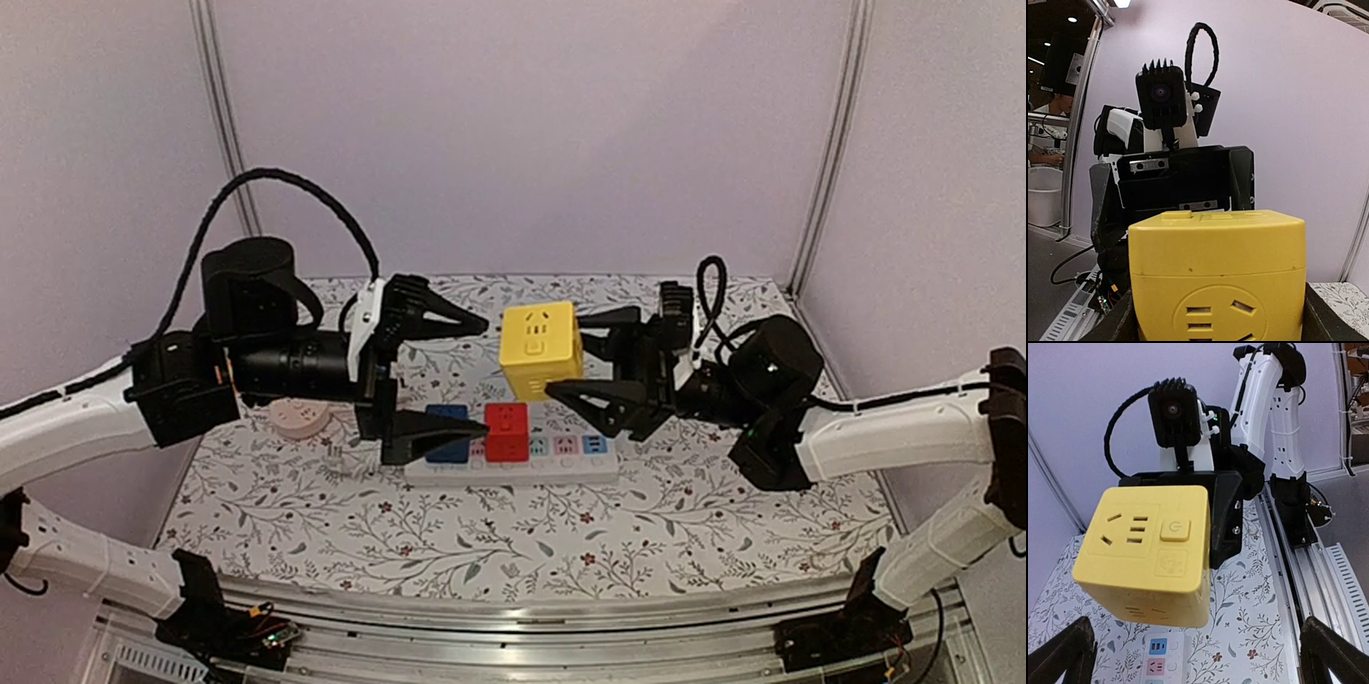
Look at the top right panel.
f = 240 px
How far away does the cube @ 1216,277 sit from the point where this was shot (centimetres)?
The range from the camera to the cube @ 1216,277 is 6.9 centimetres.

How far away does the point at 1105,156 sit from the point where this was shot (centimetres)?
The range from the camera to the point at 1105,156 is 53.1 centimetres.

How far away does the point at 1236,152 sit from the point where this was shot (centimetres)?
The range from the camera to the point at 1236,152 is 19.1 centimetres.

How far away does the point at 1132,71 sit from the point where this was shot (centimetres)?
The range from the camera to the point at 1132,71 is 67.4 centimetres.

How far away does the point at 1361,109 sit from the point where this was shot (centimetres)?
The range from the camera to the point at 1361,109 is 68.3 centimetres.

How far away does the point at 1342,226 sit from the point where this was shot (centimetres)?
The range from the camera to the point at 1342,226 is 73.7 centimetres.

